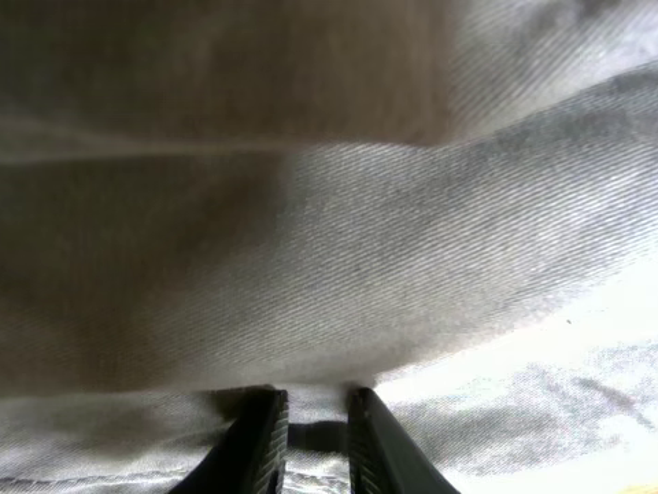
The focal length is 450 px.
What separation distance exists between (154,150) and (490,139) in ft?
0.160

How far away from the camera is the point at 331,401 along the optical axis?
0.097 metres

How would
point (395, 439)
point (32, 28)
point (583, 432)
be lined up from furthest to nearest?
point (583, 432) → point (395, 439) → point (32, 28)

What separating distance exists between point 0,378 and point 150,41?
5.7cm

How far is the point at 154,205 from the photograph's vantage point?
0.204 ft

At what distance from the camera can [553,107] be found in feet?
0.224

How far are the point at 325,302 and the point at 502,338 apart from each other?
4.1 cm

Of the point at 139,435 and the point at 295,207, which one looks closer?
the point at 295,207

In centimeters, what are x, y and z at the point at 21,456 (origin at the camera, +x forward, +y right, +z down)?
(8.3, -5.9, 4.0)

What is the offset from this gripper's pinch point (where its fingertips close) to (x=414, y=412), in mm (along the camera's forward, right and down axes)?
(16, 24, 7)

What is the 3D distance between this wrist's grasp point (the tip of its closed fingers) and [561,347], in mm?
58

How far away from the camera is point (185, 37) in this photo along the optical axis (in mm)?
53

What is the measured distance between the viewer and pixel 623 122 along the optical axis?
2.73 inches

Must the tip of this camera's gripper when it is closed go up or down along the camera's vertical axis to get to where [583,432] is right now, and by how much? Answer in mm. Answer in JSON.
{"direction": "down", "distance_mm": 21}

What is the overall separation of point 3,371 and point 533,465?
0.468ft

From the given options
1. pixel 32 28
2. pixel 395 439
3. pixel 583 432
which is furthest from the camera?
pixel 583 432

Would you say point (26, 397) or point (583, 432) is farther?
point (583, 432)

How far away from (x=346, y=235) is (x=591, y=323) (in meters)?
0.063

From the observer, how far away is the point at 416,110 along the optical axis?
2.43 inches

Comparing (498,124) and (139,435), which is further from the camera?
(139,435)

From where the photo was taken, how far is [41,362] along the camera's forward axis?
70mm

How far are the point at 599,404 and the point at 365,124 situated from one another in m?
0.113

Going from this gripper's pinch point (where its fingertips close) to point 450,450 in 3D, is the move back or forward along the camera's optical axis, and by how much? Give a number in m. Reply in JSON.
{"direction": "forward", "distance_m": 0.028}

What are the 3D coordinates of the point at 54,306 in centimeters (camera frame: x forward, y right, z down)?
(6.7, -4.2, 0.9)

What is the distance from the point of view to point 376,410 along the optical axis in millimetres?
79

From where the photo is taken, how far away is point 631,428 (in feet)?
0.450

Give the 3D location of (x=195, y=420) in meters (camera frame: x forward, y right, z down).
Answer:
(0.090, -0.027, 0.035)
